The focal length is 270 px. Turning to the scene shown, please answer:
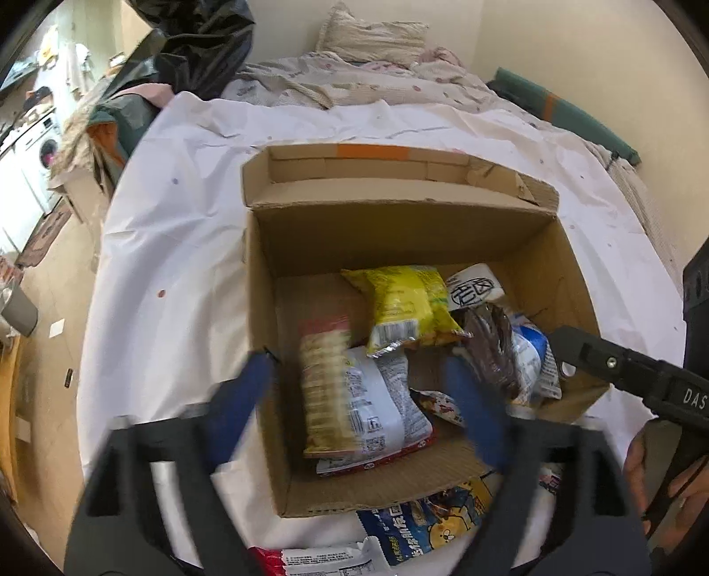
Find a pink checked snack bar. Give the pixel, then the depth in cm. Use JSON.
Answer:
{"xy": [324, 386], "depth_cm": 17.1}

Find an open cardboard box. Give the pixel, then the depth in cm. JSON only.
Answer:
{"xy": [399, 208], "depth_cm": 18.3}

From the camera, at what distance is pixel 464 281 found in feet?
0.80

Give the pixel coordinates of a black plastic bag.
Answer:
(200, 44)

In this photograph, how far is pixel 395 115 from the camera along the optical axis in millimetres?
611

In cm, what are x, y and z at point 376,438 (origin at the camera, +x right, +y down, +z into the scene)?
(1.3, 10.0, 15.6)

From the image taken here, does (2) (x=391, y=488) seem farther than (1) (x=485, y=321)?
No

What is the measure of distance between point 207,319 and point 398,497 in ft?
0.76

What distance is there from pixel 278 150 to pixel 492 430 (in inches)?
13.18

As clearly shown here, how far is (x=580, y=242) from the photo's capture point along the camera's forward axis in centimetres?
34.9

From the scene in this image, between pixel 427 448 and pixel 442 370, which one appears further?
pixel 442 370

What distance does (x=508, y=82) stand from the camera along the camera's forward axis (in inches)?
37.33

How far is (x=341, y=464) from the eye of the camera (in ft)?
0.48

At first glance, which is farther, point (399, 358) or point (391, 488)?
point (399, 358)

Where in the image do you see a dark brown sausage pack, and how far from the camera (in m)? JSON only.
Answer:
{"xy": [492, 350], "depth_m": 0.205}

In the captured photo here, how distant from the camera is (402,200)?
177 mm

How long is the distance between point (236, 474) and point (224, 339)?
5.07 inches

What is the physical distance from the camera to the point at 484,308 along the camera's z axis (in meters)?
0.23

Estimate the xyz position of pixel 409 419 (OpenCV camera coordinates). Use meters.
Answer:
(0.037, 0.094, 0.170)

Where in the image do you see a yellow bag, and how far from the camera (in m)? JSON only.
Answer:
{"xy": [408, 306], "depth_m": 0.195}

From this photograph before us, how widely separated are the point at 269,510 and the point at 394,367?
0.520 feet

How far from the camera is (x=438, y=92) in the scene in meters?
0.68
